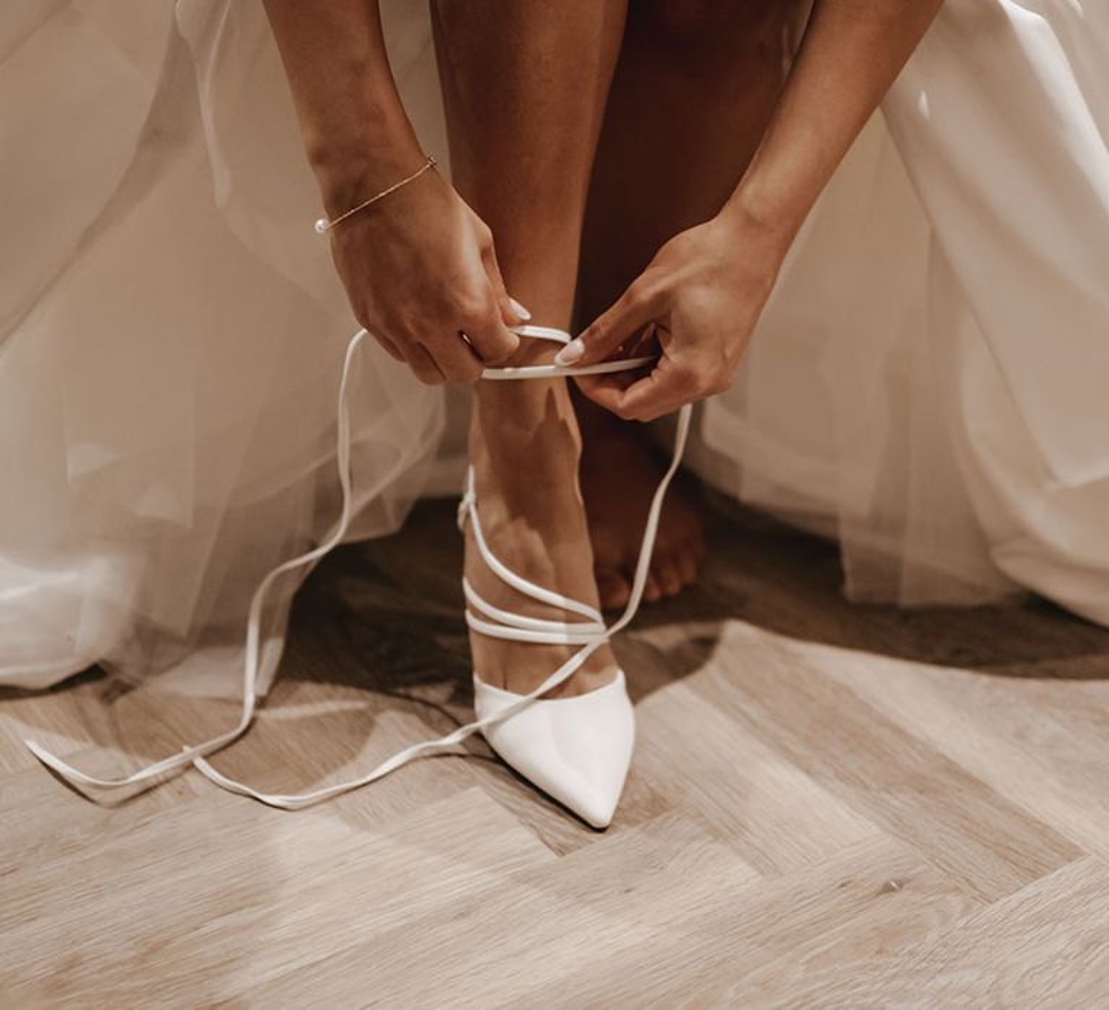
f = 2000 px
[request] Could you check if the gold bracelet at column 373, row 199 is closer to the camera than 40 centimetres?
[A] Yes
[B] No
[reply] [B]
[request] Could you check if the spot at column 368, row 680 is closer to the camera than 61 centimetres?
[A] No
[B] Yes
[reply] [A]
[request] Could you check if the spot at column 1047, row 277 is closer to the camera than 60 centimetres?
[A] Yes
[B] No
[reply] [B]
